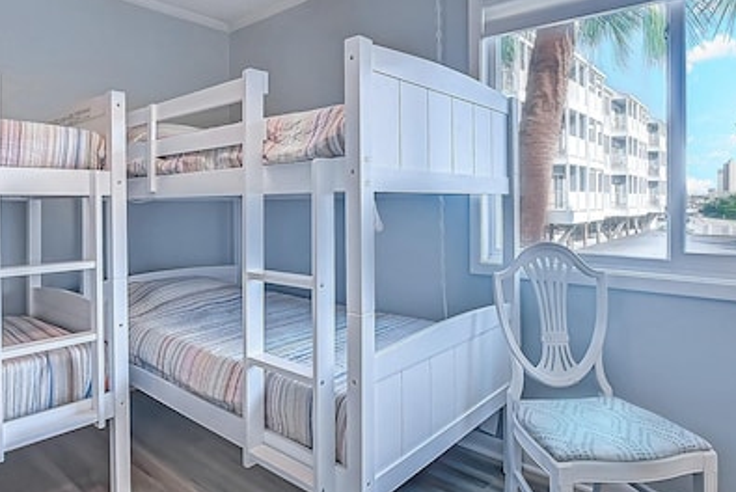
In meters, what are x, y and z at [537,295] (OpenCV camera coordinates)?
(0.67, 0.19, 2.07)

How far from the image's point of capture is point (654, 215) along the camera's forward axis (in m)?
2.14

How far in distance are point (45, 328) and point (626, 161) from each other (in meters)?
2.70

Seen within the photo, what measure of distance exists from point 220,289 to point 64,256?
3.25 ft

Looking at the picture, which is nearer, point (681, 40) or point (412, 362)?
point (412, 362)

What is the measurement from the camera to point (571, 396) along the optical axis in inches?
88.9

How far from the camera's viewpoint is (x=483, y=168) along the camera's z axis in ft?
6.78

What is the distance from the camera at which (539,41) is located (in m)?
2.39

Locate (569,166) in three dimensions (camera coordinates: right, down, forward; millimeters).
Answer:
(932, -379, 2372)

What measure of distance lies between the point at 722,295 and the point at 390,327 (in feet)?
4.21

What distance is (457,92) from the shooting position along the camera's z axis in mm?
1845

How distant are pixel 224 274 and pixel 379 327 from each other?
1472 mm

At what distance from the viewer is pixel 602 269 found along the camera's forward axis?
2.20m

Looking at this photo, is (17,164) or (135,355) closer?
(17,164)

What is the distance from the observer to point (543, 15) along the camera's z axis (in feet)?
7.42

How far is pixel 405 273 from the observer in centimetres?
276

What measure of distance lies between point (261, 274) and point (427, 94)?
0.83m

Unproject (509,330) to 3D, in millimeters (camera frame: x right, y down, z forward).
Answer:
(536, 316, 1992)

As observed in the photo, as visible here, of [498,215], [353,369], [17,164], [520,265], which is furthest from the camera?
[498,215]

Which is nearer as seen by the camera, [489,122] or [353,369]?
[353,369]

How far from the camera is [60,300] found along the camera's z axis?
2.33m

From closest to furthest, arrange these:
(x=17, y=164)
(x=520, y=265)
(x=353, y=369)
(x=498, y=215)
(x=353, y=369)
(x=17, y=164)
(x=520, y=265)
(x=498, y=215)

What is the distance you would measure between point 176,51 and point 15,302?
1.89 meters
